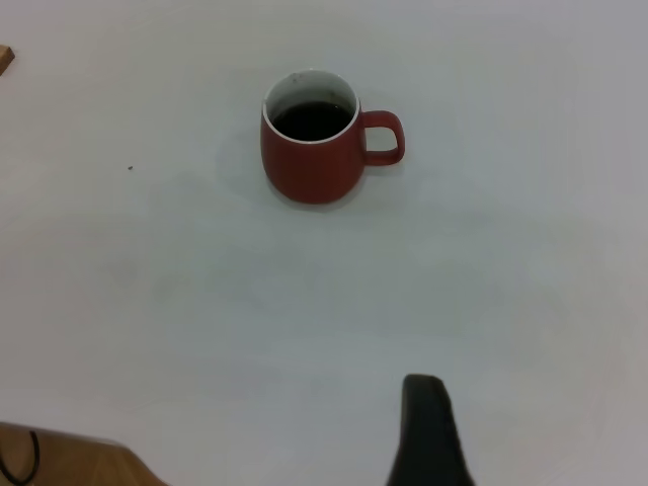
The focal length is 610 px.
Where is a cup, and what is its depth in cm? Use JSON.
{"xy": [312, 157], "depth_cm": 49.1}
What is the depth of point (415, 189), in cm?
56.3
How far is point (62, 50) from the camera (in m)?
0.652
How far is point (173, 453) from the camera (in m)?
0.454
